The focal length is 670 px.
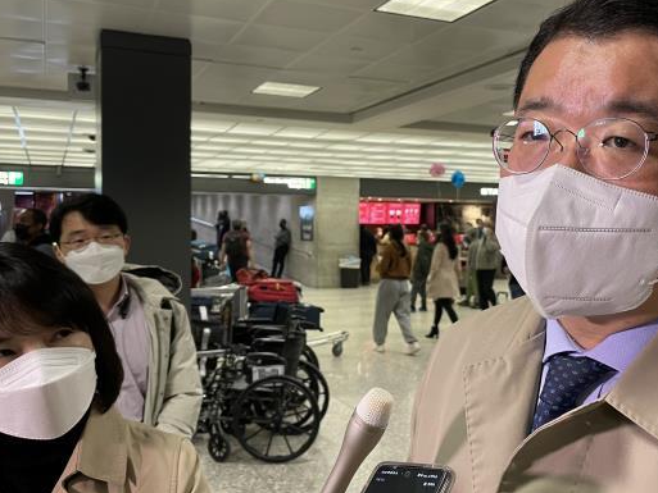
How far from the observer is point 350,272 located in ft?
62.8

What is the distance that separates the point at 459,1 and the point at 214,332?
335cm

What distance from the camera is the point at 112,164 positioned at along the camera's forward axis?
237 inches

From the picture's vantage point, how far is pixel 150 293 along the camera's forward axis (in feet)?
8.97

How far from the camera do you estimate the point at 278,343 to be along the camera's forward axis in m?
5.46

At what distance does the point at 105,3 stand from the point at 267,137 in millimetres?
7272

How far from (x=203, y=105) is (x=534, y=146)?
916 cm

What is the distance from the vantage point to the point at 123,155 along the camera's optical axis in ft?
19.8

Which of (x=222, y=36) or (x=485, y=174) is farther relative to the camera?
(x=485, y=174)

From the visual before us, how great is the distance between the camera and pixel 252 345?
5.64m

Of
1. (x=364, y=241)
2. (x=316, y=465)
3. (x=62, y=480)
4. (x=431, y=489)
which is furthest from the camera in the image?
(x=364, y=241)

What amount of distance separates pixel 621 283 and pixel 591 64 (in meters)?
0.28

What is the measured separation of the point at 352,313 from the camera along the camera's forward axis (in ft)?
42.1

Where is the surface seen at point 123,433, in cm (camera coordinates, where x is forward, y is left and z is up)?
(138, 41, -37)

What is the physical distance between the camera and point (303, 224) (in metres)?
20.7

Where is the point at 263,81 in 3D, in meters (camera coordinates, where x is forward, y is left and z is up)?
(7.96, 0.76, 1.93)

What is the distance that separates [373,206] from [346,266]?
126 inches

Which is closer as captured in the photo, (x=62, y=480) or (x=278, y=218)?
(x=62, y=480)

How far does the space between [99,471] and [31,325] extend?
33 centimetres

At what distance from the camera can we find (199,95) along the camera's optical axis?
893 centimetres

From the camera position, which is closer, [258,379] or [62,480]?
[62,480]

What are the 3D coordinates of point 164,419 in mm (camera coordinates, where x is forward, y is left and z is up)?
(2541, 603, -640)

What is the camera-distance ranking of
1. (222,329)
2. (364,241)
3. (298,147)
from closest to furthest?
(222,329) < (298,147) < (364,241)
